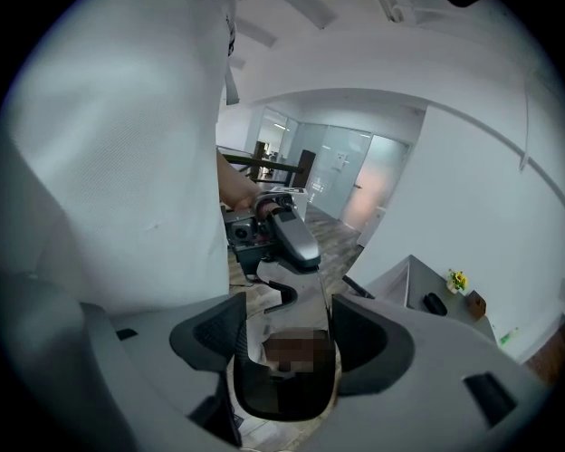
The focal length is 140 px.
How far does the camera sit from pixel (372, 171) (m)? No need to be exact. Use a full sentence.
The depth of pixel (372, 171) is 2.5 meters.
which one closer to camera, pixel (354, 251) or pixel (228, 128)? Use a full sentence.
Of pixel (354, 251) and pixel (228, 128), the lower depth value goes to pixel (354, 251).
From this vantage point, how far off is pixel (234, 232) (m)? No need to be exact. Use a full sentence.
Pixel (234, 232) has a depth from the camera of 0.2 meters.
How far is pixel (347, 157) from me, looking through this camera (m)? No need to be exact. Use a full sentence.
The camera is separated from pixel (347, 157) by 2.9 meters.
